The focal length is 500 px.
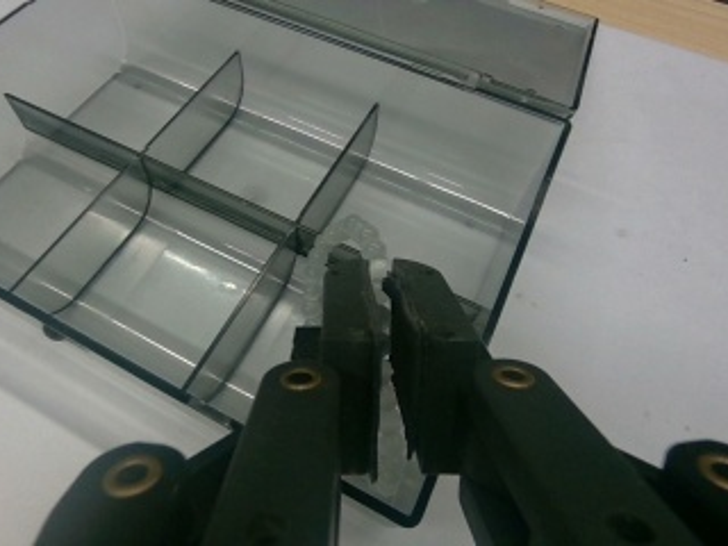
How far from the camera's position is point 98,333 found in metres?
0.153

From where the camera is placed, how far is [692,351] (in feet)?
0.549

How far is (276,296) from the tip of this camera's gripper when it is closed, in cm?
5.4

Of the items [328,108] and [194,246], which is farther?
[328,108]

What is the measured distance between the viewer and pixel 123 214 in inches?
6.45

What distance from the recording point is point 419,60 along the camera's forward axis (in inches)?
6.41

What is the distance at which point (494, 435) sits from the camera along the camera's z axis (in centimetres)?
6.3

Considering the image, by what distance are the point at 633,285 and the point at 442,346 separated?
0.432 ft

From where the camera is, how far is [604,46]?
24.4 centimetres

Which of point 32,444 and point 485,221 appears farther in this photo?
point 485,221

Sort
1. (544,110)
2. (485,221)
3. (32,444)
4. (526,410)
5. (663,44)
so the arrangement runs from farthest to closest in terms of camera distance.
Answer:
(663,44) > (485,221) > (544,110) > (32,444) > (526,410)

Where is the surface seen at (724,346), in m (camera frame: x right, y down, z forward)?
(0.119, 0.024, 0.169)

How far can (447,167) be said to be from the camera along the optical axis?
193mm

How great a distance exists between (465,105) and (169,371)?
0.130 meters

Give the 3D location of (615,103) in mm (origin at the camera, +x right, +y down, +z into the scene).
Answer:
(111, -75, 224)

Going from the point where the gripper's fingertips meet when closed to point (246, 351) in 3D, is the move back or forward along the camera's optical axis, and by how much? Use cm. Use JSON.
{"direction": "forward", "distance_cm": 3.8}

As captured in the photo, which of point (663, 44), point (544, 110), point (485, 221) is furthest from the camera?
point (663, 44)

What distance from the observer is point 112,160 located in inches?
6.87

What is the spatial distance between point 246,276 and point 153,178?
0.154ft

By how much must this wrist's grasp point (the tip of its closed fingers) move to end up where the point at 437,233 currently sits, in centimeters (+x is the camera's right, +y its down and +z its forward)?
(2.4, -2.1, 6.8)

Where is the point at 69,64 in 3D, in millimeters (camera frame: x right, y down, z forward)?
(-115, -82, 186)

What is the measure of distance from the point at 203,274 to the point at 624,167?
6.72 inches

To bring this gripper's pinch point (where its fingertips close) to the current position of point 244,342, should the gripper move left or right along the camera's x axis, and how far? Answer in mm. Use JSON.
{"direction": "left", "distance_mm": 38}

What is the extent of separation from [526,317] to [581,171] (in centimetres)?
7.3

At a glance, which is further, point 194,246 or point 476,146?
point 476,146

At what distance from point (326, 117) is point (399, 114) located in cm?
3.0

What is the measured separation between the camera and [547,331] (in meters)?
0.167
